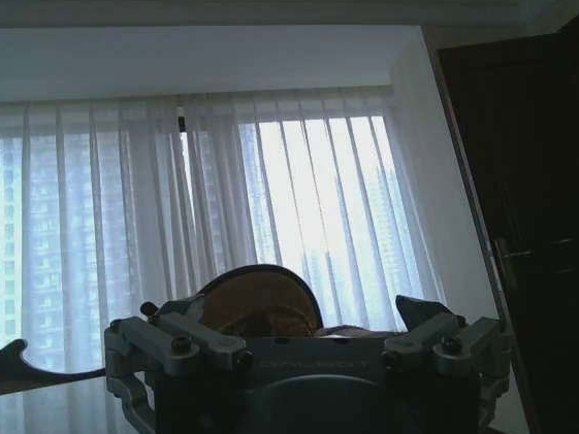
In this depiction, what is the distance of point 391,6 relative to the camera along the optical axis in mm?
2094

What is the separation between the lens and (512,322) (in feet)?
5.623

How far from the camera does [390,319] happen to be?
102.67 inches

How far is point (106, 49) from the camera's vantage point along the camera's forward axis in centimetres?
193.3

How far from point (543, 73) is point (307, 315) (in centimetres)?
164.7

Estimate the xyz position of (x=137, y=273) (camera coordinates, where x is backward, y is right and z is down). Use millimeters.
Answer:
(-2371, -895, 335)

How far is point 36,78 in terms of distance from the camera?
6.874 feet

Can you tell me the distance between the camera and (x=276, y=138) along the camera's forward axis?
2.780m

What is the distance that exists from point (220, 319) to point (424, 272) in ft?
5.183

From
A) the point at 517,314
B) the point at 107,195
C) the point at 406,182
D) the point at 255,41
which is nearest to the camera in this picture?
the point at 517,314

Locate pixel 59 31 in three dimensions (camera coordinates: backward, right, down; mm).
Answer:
(-1743, -1021, -826)

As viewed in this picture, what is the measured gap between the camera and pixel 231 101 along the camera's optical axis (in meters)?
2.779

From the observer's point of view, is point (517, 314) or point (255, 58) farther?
point (255, 58)

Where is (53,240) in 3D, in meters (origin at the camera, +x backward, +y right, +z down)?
(-2.305, -1.370, 0.138)

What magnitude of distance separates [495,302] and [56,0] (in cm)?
237.0

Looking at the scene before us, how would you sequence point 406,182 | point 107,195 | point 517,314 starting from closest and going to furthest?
point 517,314
point 107,195
point 406,182

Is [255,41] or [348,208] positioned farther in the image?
[348,208]

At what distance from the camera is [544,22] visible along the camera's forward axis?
7.240ft

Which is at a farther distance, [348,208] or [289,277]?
[348,208]

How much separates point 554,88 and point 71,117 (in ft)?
8.916

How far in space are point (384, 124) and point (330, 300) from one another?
1358mm

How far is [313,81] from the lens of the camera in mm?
2588

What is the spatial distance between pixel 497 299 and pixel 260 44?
1691 millimetres
